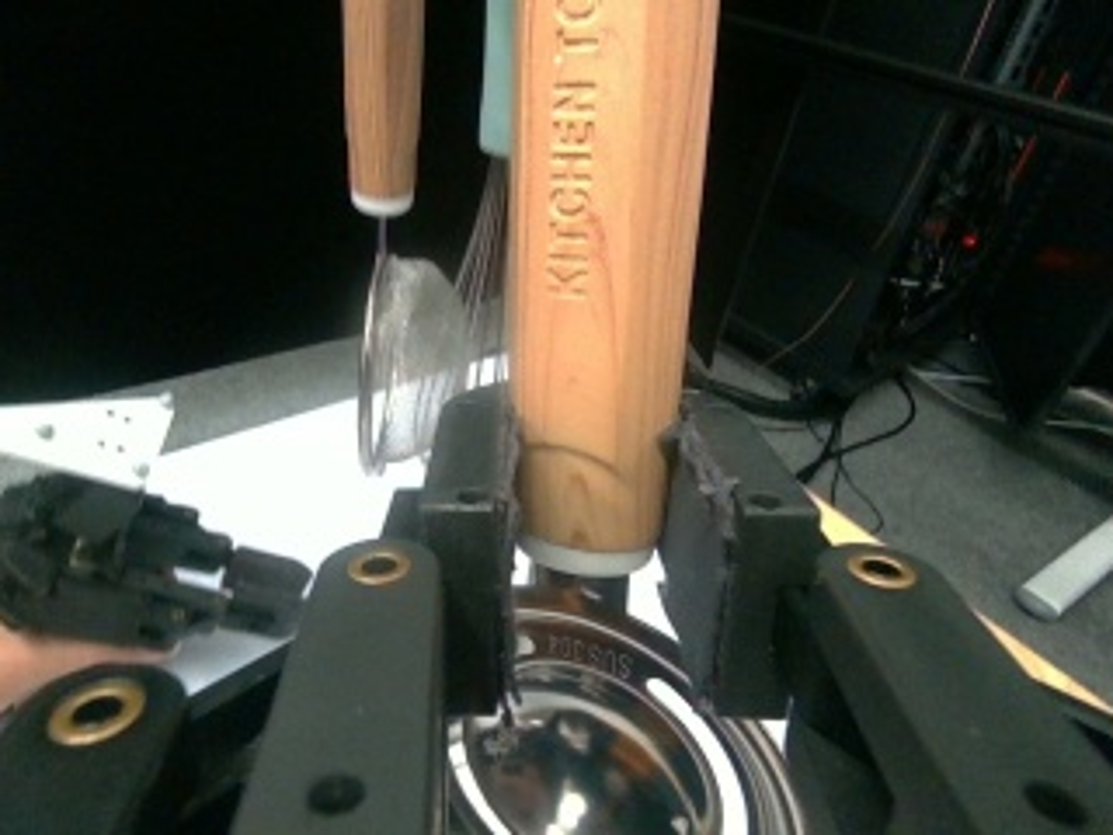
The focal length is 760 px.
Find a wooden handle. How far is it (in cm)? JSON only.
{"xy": [617, 57], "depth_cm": 8.3}
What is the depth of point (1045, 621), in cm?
129.7
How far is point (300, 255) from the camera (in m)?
1.436
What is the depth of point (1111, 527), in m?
1.450
